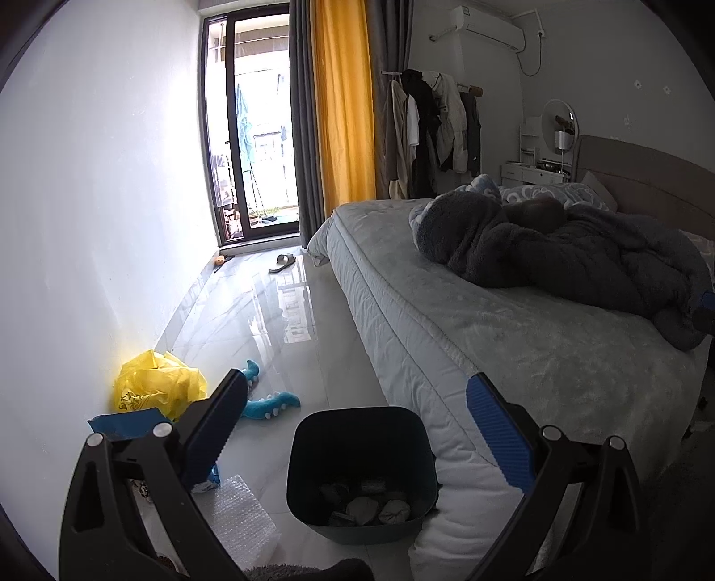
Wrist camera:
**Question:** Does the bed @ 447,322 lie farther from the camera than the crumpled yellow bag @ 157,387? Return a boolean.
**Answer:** false

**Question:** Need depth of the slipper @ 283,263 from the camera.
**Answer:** 6.0 ft

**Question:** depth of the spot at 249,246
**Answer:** 7.0 ft

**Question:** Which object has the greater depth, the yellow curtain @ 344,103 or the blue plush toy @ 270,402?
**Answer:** the yellow curtain

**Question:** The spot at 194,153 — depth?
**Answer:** 5.2 ft

